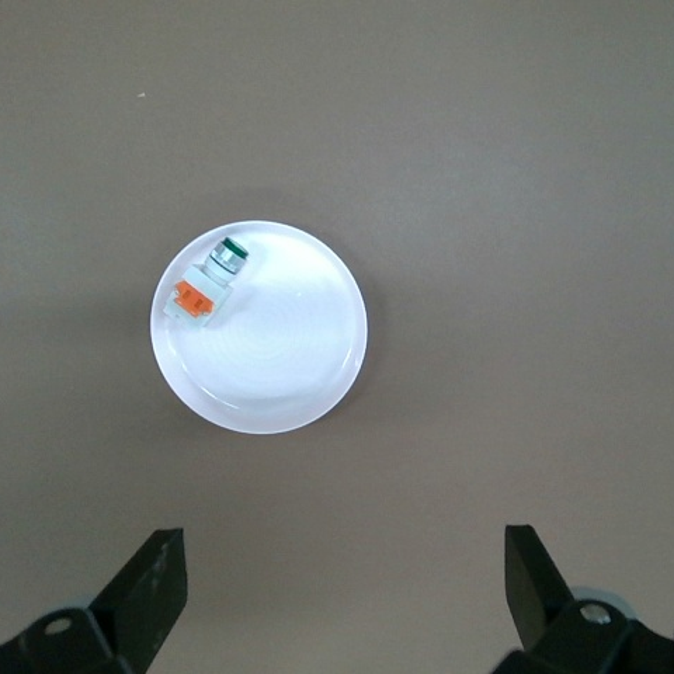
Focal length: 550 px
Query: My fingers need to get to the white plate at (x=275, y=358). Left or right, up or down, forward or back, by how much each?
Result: 0.079 metres to the left, 0.006 metres up, 0.320 metres forward
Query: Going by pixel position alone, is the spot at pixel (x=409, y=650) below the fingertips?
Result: yes
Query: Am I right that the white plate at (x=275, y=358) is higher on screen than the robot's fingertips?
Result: yes
